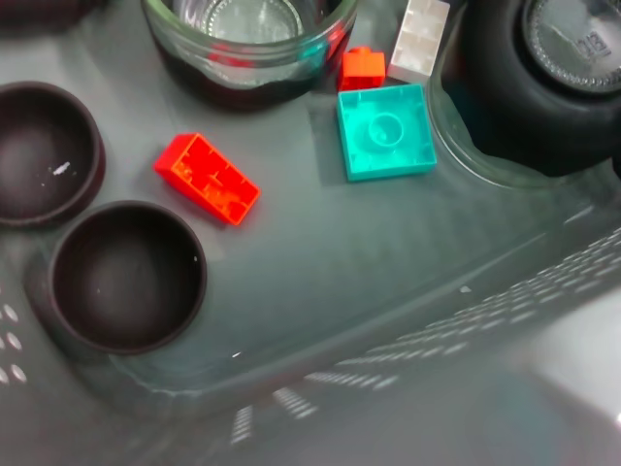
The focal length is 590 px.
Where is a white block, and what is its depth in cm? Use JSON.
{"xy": [418, 38], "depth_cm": 22.2}
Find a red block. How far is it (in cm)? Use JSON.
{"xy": [208, 179], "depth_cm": 20.5}
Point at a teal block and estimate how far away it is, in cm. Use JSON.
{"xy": [385, 131], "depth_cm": 21.7}
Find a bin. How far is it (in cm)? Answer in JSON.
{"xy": [320, 261], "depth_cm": 21.3}
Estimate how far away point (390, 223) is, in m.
0.22
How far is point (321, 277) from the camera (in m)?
0.21
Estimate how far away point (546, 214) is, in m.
0.22
